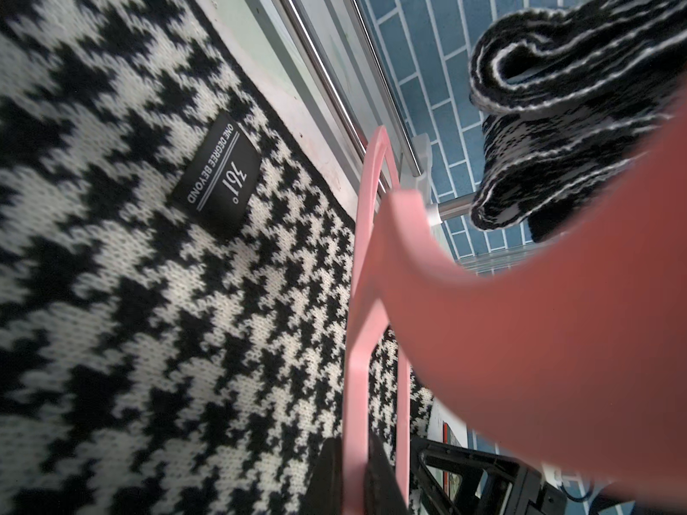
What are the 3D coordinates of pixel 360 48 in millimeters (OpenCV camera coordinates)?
(21, -235, 356)

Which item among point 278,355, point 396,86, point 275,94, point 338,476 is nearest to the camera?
point 338,476

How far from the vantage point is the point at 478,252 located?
75.7 cm

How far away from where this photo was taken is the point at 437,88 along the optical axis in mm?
505

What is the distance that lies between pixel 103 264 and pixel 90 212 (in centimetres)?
1.7

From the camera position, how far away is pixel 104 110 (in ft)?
0.370

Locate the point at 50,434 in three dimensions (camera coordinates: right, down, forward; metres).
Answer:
(-0.085, 0.048, 0.085)

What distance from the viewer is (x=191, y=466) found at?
114 mm

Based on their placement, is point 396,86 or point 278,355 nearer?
point 278,355

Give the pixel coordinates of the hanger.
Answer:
[357, 356]

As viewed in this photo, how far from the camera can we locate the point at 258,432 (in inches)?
5.59

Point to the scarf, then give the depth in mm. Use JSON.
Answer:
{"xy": [149, 334], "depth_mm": 111}

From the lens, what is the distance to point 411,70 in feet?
1.620

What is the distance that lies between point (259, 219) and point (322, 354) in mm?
92

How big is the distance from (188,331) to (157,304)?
16 mm

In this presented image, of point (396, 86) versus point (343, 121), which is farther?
point (396, 86)

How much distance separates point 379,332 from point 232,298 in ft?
0.282

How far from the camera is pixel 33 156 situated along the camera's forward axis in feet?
0.309

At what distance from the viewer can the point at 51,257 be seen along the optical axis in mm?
93
